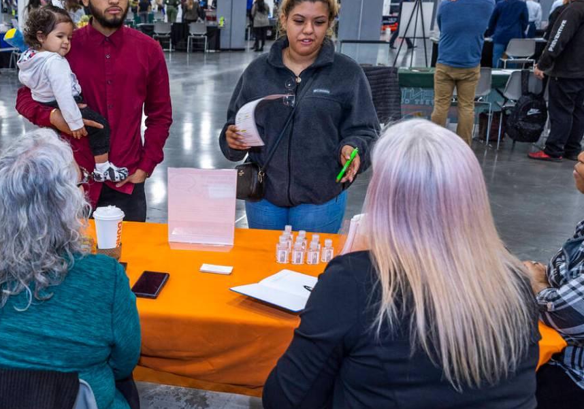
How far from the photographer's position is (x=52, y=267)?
1.17m

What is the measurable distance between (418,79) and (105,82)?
16.5 ft

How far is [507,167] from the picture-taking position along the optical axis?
5915mm

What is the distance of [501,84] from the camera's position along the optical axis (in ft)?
22.1

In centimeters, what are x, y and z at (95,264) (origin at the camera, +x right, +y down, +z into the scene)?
(-41, 12, 123)

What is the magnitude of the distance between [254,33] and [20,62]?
45.6 feet

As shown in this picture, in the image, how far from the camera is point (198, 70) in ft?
38.7

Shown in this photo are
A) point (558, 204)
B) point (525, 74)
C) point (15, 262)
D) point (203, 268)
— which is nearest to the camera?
point (15, 262)

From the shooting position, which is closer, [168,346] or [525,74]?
[168,346]

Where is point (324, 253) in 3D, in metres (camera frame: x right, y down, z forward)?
(0.10, 0.16, 1.95)

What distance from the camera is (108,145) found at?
2.36 m

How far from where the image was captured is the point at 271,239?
214 centimetres

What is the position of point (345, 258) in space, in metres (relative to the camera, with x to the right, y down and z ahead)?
(0.10, 0.10, 1.11)

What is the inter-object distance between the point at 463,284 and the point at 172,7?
640 inches

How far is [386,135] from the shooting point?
1.14m

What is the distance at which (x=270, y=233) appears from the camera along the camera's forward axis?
2204 millimetres

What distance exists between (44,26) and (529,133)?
519 centimetres

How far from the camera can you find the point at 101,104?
236cm

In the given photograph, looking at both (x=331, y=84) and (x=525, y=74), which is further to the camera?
(x=525, y=74)

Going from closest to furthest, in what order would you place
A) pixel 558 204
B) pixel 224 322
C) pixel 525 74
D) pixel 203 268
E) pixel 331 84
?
pixel 224 322, pixel 203 268, pixel 331 84, pixel 558 204, pixel 525 74

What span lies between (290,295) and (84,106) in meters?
1.21

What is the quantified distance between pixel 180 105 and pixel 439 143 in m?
7.50

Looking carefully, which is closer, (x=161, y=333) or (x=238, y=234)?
(x=161, y=333)
